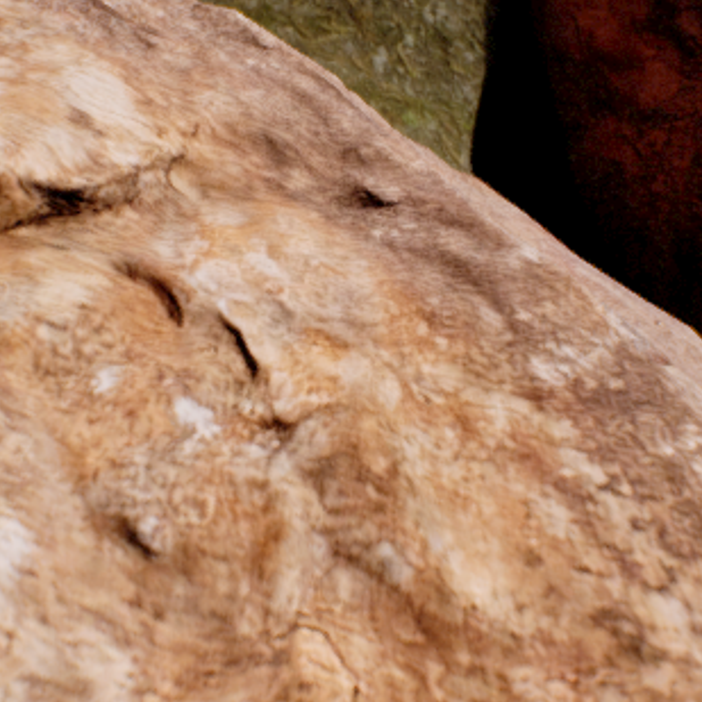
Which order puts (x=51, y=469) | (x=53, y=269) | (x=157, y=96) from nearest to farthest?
(x=51, y=469)
(x=53, y=269)
(x=157, y=96)

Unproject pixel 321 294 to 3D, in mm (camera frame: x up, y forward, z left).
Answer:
(1346, 15917, 676)

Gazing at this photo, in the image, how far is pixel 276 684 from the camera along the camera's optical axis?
35.8ft

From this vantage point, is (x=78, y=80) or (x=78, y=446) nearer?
(x=78, y=446)

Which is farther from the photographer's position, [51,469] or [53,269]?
[53,269]

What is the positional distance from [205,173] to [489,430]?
891 centimetres

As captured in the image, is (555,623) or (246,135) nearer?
(555,623)

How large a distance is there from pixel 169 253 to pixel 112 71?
18.0 feet

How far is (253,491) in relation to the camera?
1266 centimetres

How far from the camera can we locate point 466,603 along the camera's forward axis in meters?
12.4

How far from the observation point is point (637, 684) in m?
12.1

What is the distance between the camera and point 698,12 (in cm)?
2560

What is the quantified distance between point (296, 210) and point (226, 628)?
963 cm

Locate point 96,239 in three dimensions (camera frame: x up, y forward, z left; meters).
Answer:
(2.40, 14.89, 5.37)

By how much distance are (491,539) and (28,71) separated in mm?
14063

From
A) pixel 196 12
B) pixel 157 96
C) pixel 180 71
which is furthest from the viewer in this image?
pixel 196 12

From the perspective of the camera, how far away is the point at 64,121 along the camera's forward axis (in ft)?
50.4

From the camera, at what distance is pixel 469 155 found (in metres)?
26.1

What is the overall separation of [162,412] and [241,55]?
39.6 feet

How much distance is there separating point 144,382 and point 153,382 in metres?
0.16

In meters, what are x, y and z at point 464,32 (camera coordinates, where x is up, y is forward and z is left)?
(12.73, 27.32, -4.52)

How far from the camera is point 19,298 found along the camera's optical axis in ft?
42.8

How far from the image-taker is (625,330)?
1718 cm
